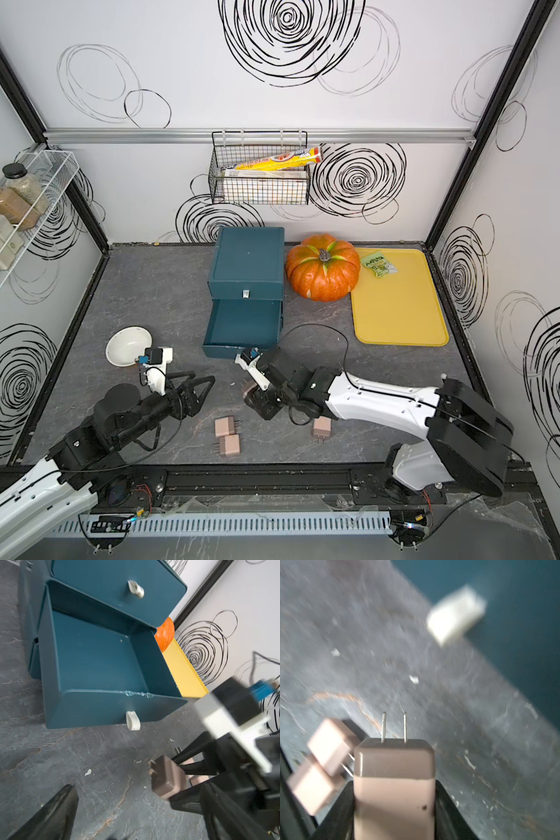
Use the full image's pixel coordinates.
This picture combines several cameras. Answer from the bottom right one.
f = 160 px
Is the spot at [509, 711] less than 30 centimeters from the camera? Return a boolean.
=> true
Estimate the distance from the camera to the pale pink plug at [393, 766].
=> 7.2 centimeters
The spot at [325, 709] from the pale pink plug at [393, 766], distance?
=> 16.1 centimeters
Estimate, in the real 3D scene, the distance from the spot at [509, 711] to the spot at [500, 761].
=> 4.6 centimeters
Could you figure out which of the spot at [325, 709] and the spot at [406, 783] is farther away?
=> the spot at [325, 709]
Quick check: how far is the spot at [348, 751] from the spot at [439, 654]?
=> 14.2 centimeters
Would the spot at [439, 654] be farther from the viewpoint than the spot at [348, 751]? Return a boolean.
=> true
